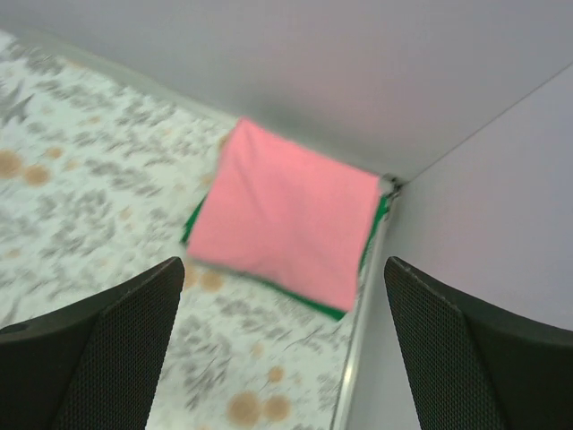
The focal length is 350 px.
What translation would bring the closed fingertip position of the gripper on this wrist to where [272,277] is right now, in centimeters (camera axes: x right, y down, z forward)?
(-1.6, 5.4, 29.2)

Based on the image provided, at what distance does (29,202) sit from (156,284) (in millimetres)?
424

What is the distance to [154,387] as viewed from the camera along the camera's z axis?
0.116 m

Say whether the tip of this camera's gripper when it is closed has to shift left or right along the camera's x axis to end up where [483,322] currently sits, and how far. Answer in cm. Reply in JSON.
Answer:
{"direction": "right", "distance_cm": 4.6}

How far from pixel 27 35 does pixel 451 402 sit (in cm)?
67.1

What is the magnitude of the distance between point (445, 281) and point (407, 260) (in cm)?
9.6

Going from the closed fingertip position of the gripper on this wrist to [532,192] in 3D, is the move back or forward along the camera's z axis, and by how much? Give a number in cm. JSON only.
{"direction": "forward", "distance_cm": 17.3}

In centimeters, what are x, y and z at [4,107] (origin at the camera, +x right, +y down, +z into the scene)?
(-37.7, -15.0, 46.5)

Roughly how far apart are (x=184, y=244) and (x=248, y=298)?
11.1cm

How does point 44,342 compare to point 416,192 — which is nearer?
point 44,342

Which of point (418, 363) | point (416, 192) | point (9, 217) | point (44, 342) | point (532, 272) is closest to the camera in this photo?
point (44, 342)

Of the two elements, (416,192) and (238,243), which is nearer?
(238,243)

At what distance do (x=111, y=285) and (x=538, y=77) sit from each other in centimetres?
53.0

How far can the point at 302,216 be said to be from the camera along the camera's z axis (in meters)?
0.473

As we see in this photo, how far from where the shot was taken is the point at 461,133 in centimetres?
46.2

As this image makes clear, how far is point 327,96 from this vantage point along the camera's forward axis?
47.2 centimetres

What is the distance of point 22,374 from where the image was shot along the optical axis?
0.059 m

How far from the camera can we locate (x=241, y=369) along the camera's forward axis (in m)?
0.434

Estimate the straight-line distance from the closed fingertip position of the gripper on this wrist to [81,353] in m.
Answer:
0.086

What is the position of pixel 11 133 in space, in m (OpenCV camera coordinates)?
(-0.361, -0.113, 0.456)

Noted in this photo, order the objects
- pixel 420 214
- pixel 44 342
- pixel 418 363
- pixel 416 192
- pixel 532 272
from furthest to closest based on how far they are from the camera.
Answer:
1. pixel 416 192
2. pixel 420 214
3. pixel 532 272
4. pixel 418 363
5. pixel 44 342

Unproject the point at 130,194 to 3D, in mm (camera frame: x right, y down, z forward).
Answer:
(-210, -32, 469)

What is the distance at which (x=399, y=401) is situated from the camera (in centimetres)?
38.2

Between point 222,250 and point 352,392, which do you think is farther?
point 352,392

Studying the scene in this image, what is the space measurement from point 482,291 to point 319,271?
19.0 cm

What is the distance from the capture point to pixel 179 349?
0.424 m

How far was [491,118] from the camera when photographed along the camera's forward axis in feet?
1.387
